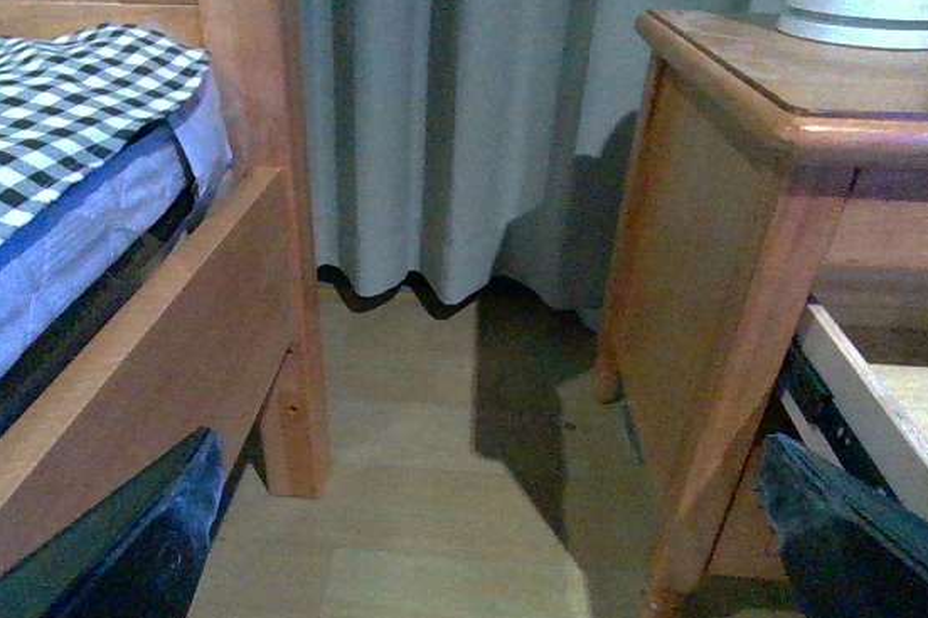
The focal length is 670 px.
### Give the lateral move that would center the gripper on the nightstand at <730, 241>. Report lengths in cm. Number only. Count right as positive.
19.8

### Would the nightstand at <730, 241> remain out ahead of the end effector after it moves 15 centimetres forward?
Yes.

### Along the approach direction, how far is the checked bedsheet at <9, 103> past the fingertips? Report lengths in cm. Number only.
27.5

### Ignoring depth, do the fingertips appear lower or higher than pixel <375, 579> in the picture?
Higher.

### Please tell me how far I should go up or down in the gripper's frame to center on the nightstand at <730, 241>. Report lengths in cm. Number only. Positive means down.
11.4

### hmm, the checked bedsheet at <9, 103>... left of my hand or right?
left

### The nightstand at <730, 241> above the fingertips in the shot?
Yes.

